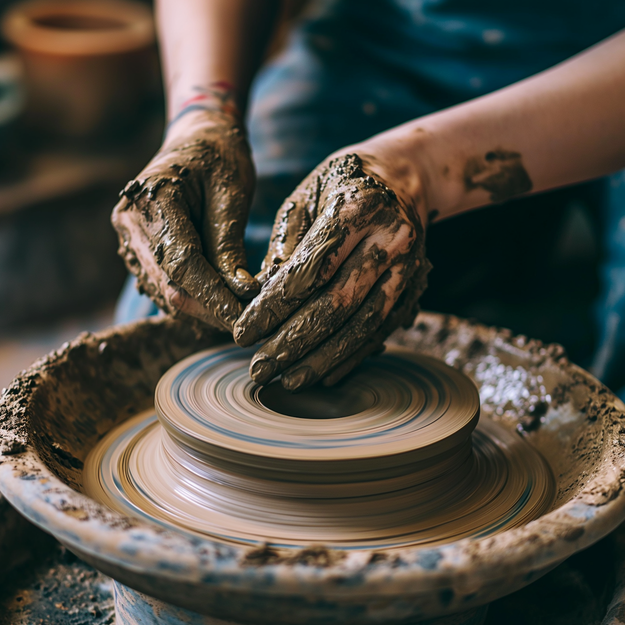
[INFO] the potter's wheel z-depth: 30.3 inches.
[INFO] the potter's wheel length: 11.2 inches.
